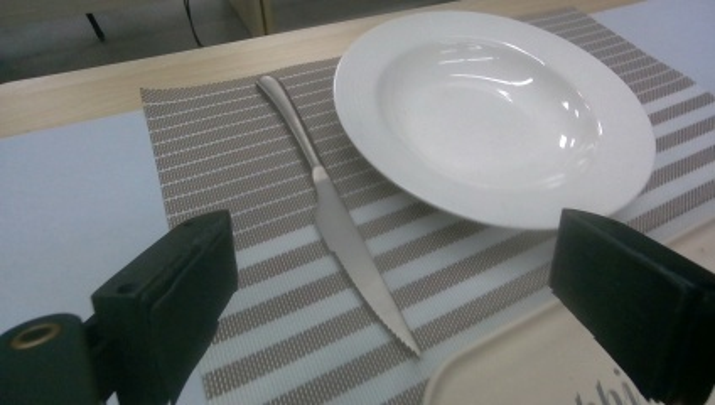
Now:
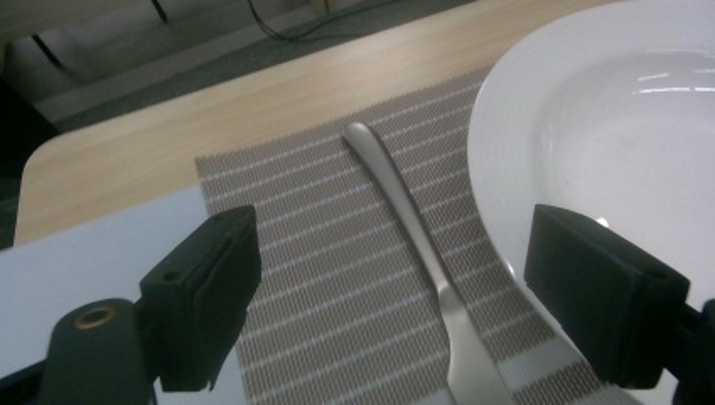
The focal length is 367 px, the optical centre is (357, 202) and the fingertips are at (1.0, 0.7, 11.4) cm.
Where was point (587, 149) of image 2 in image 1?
[421, 98]
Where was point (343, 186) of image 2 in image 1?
[254, 114]
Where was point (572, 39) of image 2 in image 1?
[407, 31]
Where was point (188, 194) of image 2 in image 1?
[132, 115]
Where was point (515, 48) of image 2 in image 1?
[365, 34]
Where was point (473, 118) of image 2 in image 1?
[336, 74]
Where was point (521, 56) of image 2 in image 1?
[373, 38]
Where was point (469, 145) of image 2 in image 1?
[334, 90]
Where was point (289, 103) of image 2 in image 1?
[218, 70]
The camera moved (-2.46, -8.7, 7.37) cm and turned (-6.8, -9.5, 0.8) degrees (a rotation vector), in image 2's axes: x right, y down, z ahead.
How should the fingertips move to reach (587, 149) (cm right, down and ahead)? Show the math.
In image 1: (421, 98)
Lens distortion: small
Without the rotation = (421, 98) rotated by (6.8, 9.5, -0.8) degrees = (489, 42)
Shift in y = 42 − 149 = -107 px
Pixels from centre = 42 − 202 = -160 px
Depth = (focal length × move down − pixels from centre × move ahead) / shift = (367 × (-8.7) − (-160) × 7.37) / (-107) = (-3192.9 − (-1179.2)) / (-107) = -2013.7 / (-107) = 18.8 cm
Right of the camera = (x − centre x) × depth / focal length = (587 − 357) × 18.8 / 367 = 11.8 cm
Down from the camera = (y − centre y) × depth / focal length = (149 − 202) × 18.8 / 367 = -2.7 cm
From the fingertips = (right, down, depth) − fingertips = (11.8, -2.7, 18.8) − (1.0, 0.7, 11.4) = (10.8, -3.4, 7.4) cm
Between the fingers? no
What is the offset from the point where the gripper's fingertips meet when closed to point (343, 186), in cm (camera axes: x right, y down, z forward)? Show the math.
In image 1: (254, 114)
Lens distortion: small
Without the rotation = (254, 114) rotated by (6.8, 9.5, -0.8) degrees = (313, 71)
Shift in y = 71 − 186 = -115 px
Pixels from centre = 71 − 202 = -131 px
Depth = (focal length × move down − pixels from centre × move ahead) / shift = (367 × (-8.7) − (-131) × 7.37) / (-115) = (-3192.9 − (-965.47)) / (-115) = -2227.43 / (-115) = 19.4 cm
Right of the camera = (x − centre x) × depth / focal length = (343 − 357) × 19.4 / 367 = -0.7 cm
Down from the camera = (y − centre y) × depth / focal length = (186 − 202) × 19.4 / 367 = -0.8 cm
From the fingertips = (right, down, depth) − fingertips = (-0.7, -0.8, 19.4) − (1.0, 0.7, 11.4) = (-1.7, -1.5, 8.0) cm
Between the fingers? no
